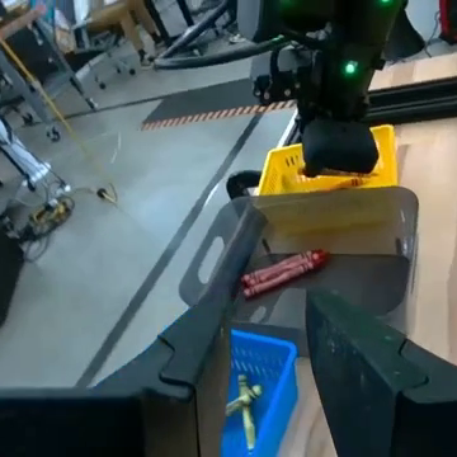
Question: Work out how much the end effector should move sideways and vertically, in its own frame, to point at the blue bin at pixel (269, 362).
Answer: Right by 0.8 in and down by 6.4 in.

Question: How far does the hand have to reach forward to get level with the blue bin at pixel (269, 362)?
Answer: Approximately 7.4 in.

